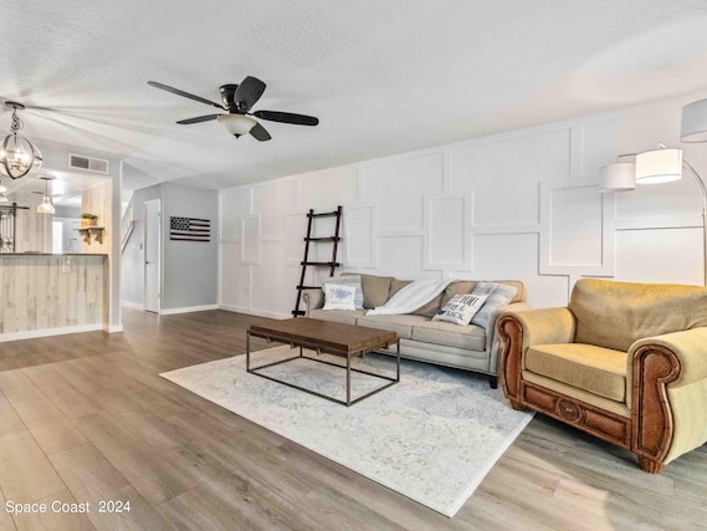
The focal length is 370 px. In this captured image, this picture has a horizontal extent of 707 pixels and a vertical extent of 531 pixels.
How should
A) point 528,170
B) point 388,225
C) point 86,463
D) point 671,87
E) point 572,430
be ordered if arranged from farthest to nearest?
point 388,225, point 528,170, point 671,87, point 572,430, point 86,463

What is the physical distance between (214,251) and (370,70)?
5.83 metres

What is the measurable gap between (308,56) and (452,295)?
265 centimetres

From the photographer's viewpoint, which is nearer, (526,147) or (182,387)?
(182,387)

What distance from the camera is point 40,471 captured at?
6.13 ft

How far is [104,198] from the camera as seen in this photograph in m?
5.33

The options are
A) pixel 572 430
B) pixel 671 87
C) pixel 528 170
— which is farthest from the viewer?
pixel 528 170

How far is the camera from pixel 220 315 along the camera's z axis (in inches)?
264

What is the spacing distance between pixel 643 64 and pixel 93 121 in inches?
190

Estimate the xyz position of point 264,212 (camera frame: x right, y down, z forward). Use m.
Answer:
(-1.63, -0.97, 6.70)

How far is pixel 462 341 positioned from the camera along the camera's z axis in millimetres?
3238

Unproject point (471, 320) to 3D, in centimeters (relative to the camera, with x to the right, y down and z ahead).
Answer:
(109, 51, 341)

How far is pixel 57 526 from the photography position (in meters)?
1.50

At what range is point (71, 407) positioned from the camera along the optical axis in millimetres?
2642

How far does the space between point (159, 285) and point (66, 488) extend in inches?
220

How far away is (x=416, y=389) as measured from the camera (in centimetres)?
306

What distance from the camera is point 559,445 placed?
218 centimetres

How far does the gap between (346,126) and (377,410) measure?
277cm

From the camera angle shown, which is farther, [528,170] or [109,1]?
[528,170]

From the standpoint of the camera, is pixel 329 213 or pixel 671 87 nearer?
pixel 671 87

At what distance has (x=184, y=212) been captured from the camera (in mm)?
7040

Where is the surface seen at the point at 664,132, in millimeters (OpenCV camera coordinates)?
(2691, -1152, 3193)

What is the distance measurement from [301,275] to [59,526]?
463 cm
